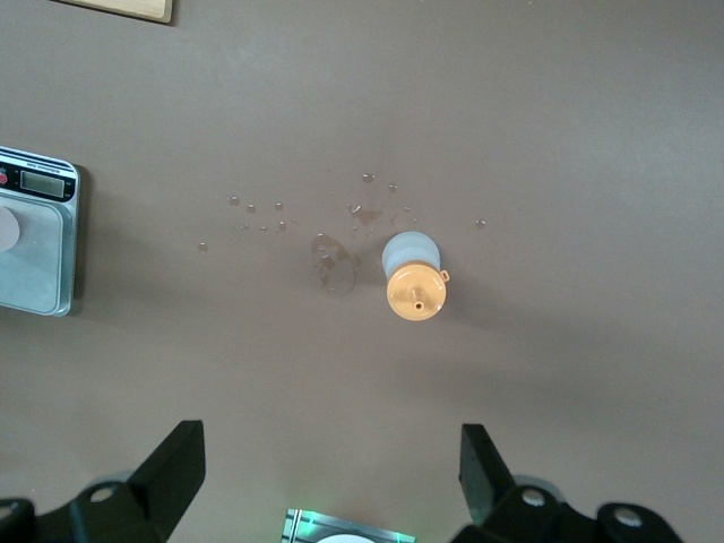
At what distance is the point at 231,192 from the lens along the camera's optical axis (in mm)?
543

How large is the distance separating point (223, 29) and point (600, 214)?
491 mm

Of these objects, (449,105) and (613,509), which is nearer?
(613,509)

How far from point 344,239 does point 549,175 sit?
0.255 metres

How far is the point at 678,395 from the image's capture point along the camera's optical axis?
1.847ft

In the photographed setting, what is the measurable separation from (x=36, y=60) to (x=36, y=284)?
0.893ft

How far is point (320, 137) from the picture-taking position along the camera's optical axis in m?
0.520

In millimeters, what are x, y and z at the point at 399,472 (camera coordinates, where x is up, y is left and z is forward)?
(-282, -50, 618)

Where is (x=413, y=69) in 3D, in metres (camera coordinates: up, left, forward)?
(0.232, -0.055, 0.496)

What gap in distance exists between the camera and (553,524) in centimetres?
9.6

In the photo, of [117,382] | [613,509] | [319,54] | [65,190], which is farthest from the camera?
[117,382]

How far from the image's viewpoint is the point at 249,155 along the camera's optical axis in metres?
0.531

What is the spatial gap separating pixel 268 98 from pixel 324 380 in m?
0.364

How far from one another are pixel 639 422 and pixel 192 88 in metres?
0.708

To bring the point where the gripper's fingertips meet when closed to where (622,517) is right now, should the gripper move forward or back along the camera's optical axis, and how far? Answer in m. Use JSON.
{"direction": "back", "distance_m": 0.069}

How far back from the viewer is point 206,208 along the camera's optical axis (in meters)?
0.549

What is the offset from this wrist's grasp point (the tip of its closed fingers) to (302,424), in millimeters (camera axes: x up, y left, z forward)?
(-152, 76, 447)

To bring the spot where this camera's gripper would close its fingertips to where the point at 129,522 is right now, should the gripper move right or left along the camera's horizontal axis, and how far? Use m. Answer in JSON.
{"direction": "left", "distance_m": 0.040}

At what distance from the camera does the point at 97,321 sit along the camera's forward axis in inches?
23.45

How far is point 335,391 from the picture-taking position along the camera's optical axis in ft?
1.956

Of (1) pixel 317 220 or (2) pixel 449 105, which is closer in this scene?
(2) pixel 449 105

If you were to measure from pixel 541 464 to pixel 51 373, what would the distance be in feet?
2.302

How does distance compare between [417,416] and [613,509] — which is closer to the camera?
[613,509]

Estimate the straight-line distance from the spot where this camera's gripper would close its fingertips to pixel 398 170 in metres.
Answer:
0.406

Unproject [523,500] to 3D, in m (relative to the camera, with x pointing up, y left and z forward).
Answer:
(-0.054, -0.037, 0.103)

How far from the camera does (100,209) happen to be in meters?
0.559

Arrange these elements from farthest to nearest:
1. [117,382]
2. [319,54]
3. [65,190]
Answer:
1. [117,382]
2. [65,190]
3. [319,54]
